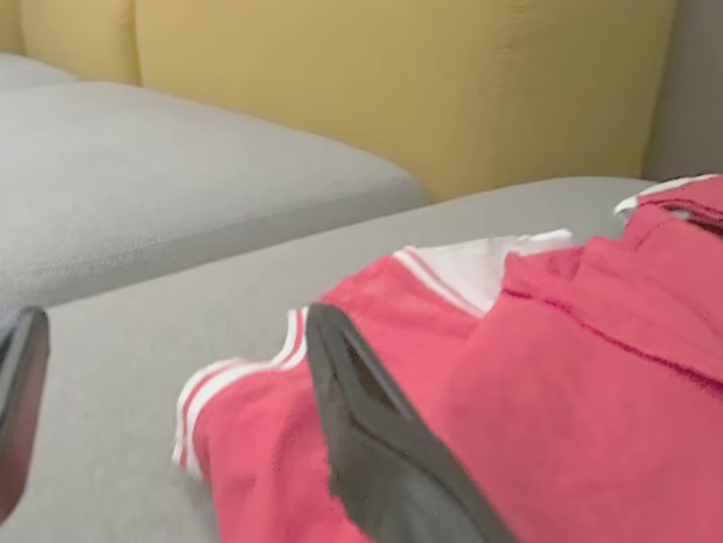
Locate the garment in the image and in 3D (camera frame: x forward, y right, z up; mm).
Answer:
[602, 461], at (265, 83, -68)

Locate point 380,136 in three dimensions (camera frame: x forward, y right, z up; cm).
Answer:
(95.6, 2.3, 18.8)

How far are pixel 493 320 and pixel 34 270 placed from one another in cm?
42.4

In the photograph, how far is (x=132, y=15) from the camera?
1.573 metres

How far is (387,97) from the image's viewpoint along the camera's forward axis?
93.5 centimetres

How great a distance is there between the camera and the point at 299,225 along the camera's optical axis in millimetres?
709

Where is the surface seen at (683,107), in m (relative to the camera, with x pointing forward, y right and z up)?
(0.984, 0.403, 0.213)

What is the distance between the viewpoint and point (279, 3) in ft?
3.557

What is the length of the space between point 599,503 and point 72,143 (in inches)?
31.24

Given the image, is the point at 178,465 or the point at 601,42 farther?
the point at 601,42

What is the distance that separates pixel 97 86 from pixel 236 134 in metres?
0.626

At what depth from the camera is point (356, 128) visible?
3.260ft

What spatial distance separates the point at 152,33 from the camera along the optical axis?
4.871 feet

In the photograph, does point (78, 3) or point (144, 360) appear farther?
point (78, 3)

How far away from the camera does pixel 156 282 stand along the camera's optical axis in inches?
17.05

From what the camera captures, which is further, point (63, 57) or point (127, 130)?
point (63, 57)

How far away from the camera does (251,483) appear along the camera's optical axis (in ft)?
0.734

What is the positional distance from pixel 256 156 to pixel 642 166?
53.9 cm
